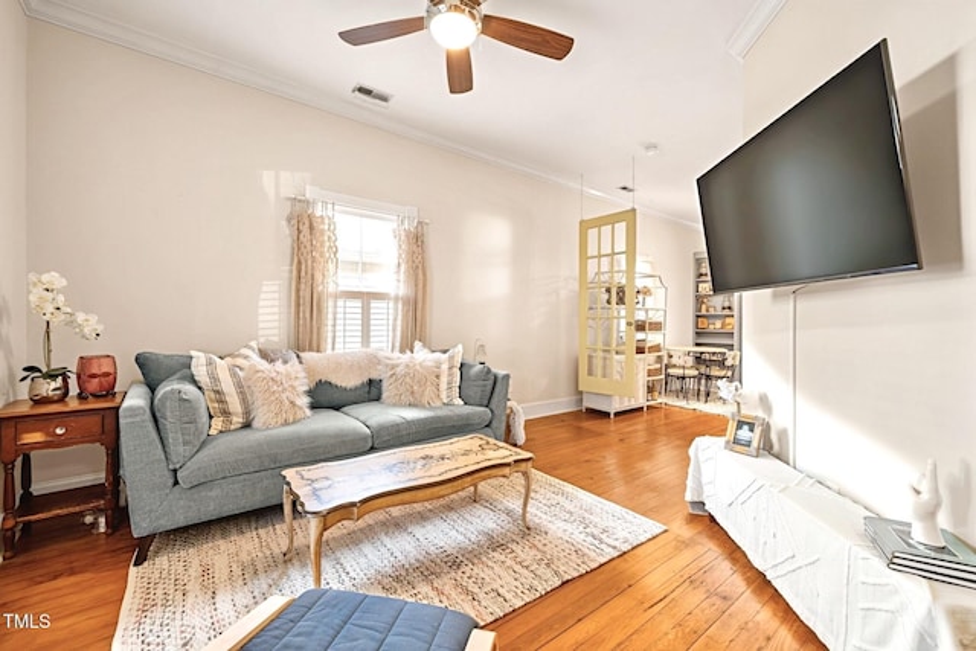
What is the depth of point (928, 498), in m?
1.257
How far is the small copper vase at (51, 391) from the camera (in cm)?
208.2
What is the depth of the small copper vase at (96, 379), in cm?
220.5
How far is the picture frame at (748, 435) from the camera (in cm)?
232.2
